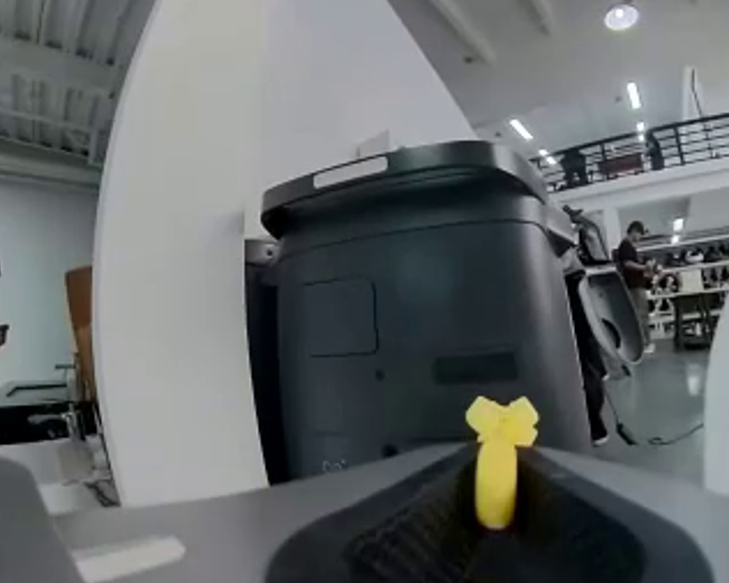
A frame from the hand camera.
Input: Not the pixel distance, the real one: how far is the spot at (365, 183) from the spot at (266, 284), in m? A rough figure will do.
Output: 0.38
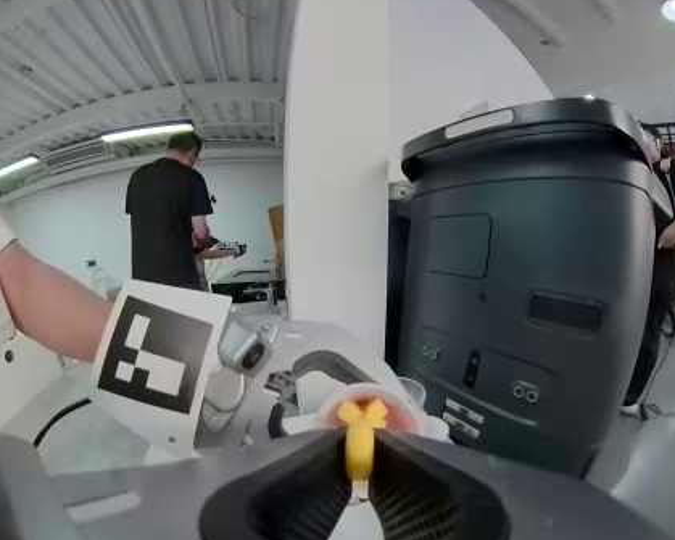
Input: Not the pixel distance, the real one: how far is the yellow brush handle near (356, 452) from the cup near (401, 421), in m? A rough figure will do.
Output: 0.08
